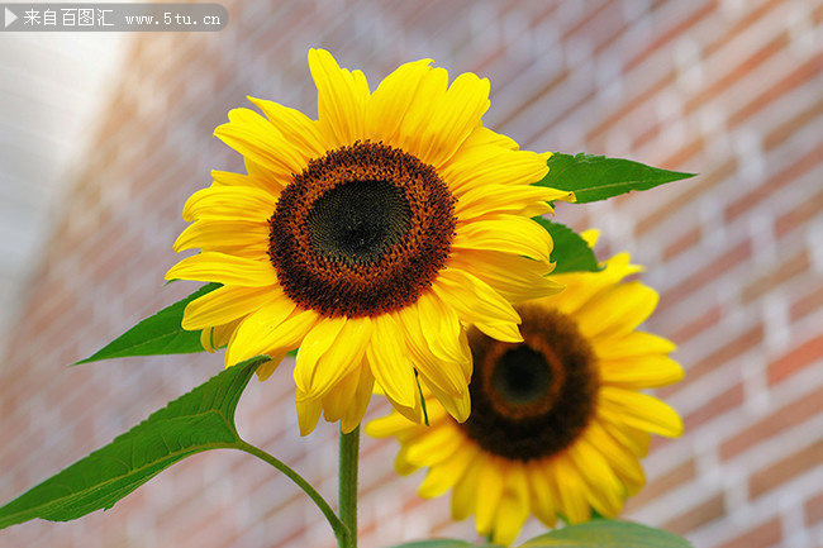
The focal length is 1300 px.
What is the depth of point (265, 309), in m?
0.505
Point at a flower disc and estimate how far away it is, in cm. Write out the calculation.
Location: (361, 232)
Endpoints: (277, 277), (445, 185)
Size in the image = √((445 - 277)² + (277 - 185)²) = 192 px
Actual size ≈ 7.7 cm
Distance from the camera = focal length × actual size / size in the image = 1300 × 7.7 / 192 = 52.1 cm
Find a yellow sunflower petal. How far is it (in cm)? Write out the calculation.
Location: (508, 274)
Endpoints: (452, 256), (561, 290)
Size in the image = √((561 - 452)² + (290 - 256)²) = 114 px
Actual size ≈ 4.4 cm
Distance from the camera = focal length × actual size / size in the image = 1300 × 4.4 / 114 = 50.2 cm
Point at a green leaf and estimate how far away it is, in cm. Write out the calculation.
Location: (603, 176)
Endpoints: (538, 181), (693, 176)
Size in the image = √((693 - 538)² + (181 - 176)²) = 155 px
Actual size ≈ 6.4 cm
Distance from the camera = focal length × actual size / size in the image = 1300 × 6.4 / 155 = 53.7 cm
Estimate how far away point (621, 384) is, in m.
0.670
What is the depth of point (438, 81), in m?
0.538
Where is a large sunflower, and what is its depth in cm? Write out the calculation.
Location: (367, 239)
Endpoints: (185, 327), (546, 156)
Size in the image = √((546 - 185)² + (327 - 156)²) = 399 px
Actual size ≈ 15.9 cm
Distance from the camera = focal length × actual size / size in the image = 1300 × 15.9 / 399 = 51.8 cm
